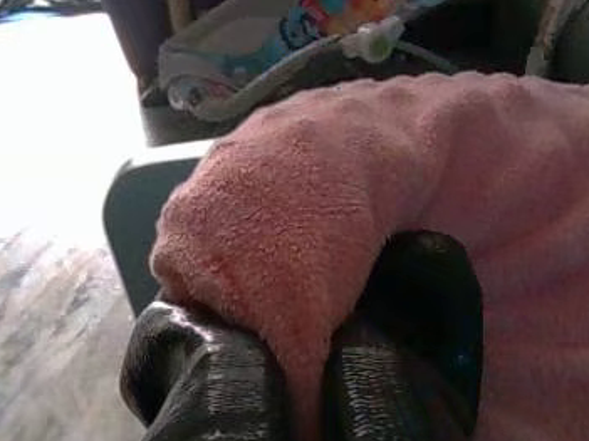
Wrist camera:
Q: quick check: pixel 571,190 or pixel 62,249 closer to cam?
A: pixel 571,190
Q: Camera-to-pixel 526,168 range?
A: 11.6 centimeters
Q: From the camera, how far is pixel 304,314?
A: 7.5 centimeters
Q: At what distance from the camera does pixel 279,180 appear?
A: 8.9 centimeters
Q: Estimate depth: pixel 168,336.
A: 8.3 centimeters
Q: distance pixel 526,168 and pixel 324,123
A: 3.6 centimeters
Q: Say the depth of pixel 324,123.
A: 10.3 centimeters
